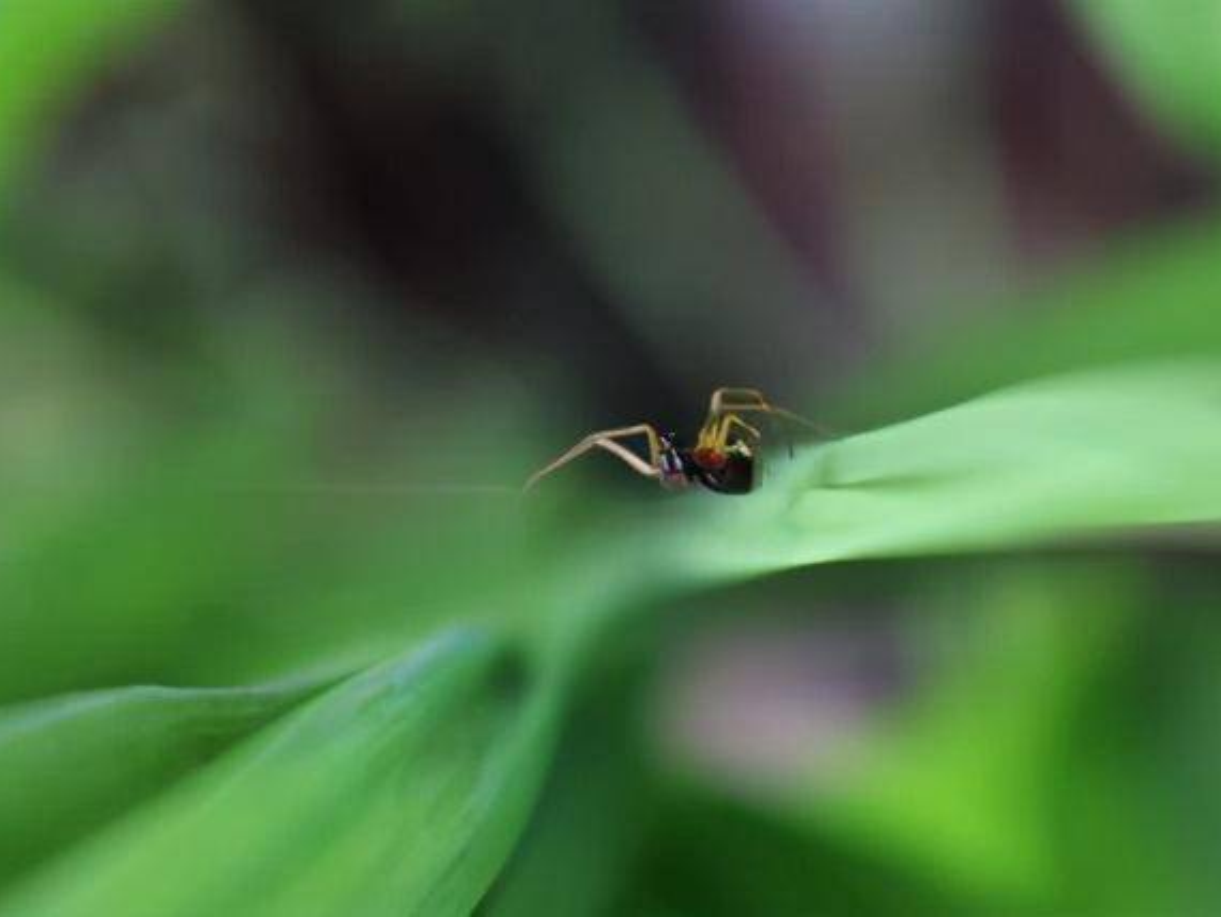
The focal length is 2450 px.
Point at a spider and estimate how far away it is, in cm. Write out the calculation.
Location: (701, 459)
Edge pixels: (525, 483), (819, 427)
Apparent span = √((819 - 525)² + (483 - 427)²) = 299 px
Real span ≈ 1.4 cm
Depth = focal length · real span / apparent span = 2450 · 1.4 / 299 = 11.5 cm
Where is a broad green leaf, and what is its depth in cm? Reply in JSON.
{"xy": [1067, 468], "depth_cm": 8.3}
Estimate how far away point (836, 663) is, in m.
0.16
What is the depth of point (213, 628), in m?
0.11
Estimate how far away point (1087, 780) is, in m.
0.11
